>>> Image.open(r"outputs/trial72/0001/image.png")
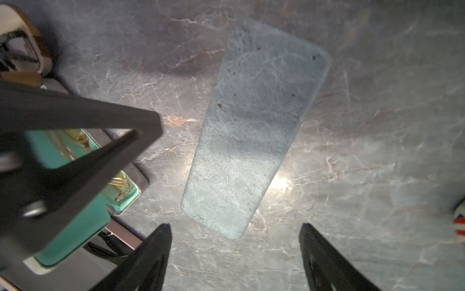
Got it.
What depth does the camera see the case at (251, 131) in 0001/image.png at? Approx. 15 centimetres
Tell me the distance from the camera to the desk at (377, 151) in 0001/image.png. Approx. 13 centimetres
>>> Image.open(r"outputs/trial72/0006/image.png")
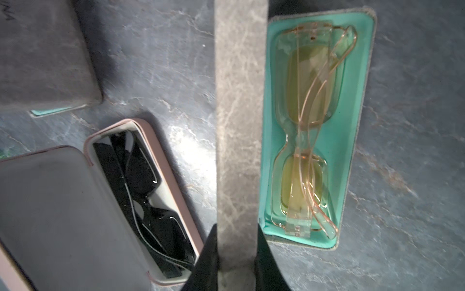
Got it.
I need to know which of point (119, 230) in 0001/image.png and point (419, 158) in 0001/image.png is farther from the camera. Point (119, 230) in 0001/image.png
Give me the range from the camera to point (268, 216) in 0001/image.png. Approx. 17 centimetres
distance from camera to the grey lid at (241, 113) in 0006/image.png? Approx. 5 centimetres
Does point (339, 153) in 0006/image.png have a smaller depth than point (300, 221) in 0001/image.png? Yes
